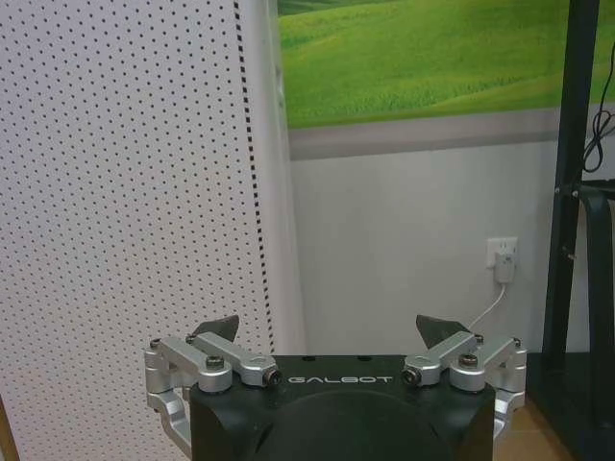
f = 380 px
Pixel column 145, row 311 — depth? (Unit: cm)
About 63.0 centimeters
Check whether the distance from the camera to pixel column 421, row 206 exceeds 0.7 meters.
Yes
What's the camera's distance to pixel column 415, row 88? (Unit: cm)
About 97.4 centimeters
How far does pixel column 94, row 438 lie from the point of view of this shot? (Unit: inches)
About 27.6 inches
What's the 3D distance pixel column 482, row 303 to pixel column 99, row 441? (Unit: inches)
About 39.7 inches
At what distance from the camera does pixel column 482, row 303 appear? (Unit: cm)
About 111.0 centimeters
